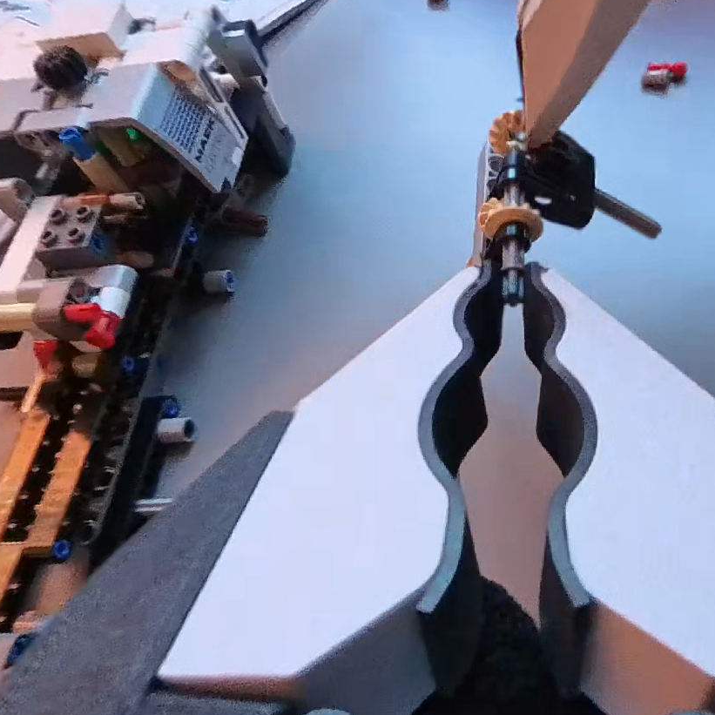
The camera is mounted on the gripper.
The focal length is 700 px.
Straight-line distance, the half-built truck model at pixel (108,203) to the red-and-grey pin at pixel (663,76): 7.6 inches.
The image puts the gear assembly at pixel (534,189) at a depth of 6.1 inches.
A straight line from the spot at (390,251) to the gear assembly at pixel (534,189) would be 3.7 inches long.
